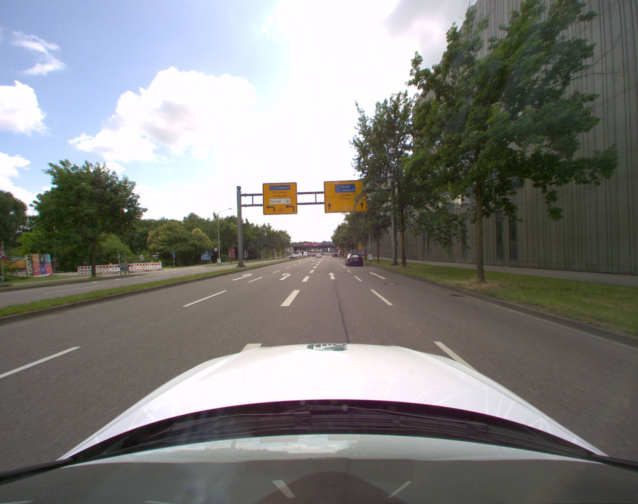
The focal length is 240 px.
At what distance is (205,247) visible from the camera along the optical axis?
172ft

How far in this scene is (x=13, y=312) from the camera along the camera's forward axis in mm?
5911

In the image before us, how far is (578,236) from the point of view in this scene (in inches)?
489

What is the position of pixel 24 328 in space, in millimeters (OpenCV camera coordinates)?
(-6277, 1605, 5345)

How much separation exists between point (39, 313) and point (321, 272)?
15.1 metres

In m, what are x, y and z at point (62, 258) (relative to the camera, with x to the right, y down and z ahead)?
(-43.99, 1.10, 42.85)

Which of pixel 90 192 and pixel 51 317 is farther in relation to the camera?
pixel 90 192

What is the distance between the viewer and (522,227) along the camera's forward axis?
16.1m

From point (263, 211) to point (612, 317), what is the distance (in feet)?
72.3

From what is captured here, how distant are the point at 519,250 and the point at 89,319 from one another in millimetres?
21782

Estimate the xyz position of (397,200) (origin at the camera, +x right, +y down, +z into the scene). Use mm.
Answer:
(6140, -3973, 18942)

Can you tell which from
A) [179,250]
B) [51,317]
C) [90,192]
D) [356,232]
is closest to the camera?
[51,317]

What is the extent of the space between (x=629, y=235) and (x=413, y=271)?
9.33m

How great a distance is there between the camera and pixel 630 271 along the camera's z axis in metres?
10.3

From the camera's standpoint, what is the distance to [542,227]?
14.5m

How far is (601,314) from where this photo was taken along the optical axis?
4779mm

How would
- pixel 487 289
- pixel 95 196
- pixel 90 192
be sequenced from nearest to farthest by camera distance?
pixel 487 289
pixel 90 192
pixel 95 196

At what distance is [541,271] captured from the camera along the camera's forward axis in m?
12.9

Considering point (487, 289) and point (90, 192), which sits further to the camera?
point (90, 192)

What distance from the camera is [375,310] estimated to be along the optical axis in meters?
6.32

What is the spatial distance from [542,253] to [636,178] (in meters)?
5.58

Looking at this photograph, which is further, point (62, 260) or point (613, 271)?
point (62, 260)

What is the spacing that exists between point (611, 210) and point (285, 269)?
2047 cm
